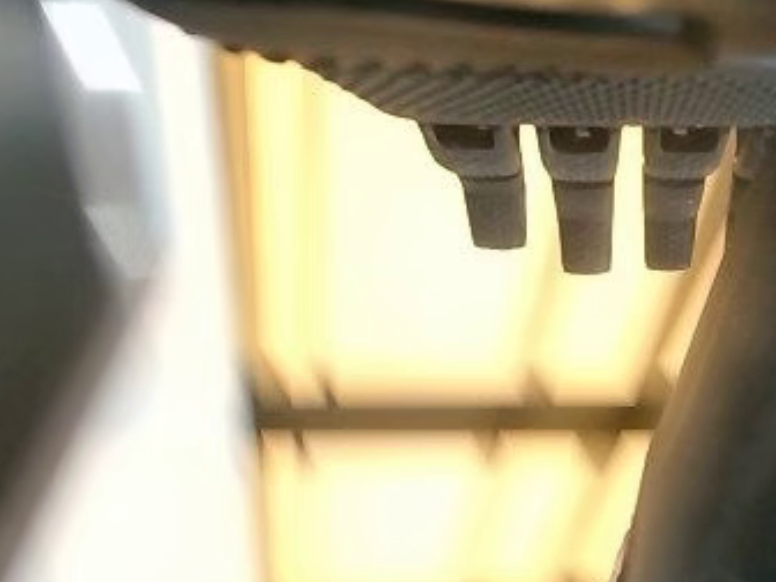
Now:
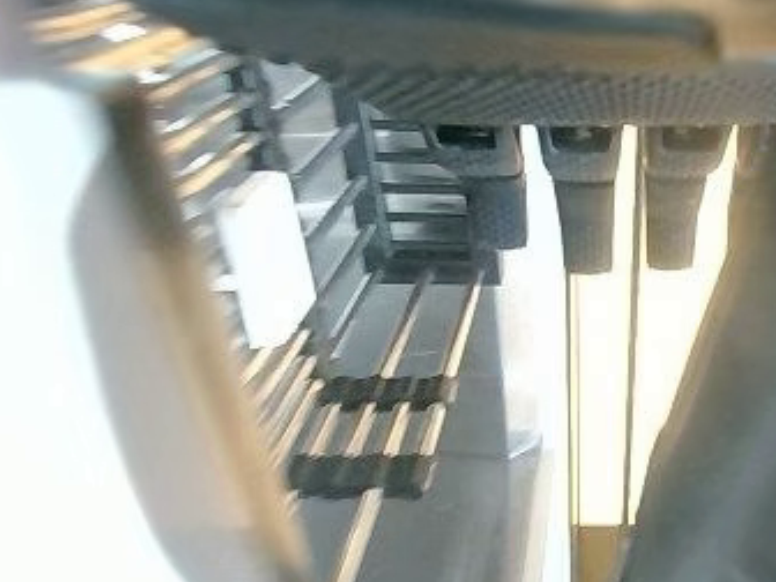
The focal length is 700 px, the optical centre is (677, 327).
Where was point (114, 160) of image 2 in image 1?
moved
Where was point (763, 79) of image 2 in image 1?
moved
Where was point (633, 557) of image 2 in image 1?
on the gripper
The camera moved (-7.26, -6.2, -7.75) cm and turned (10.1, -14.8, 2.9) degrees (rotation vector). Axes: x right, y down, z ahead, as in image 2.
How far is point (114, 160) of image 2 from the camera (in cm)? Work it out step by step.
Match in image 1: it moved, so can't triangulate
Depth by eye: about 6.4 cm
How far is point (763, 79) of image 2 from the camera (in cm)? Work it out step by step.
Match in image 1: it moved, so can't triangulate
Depth by eye: about 7.3 cm
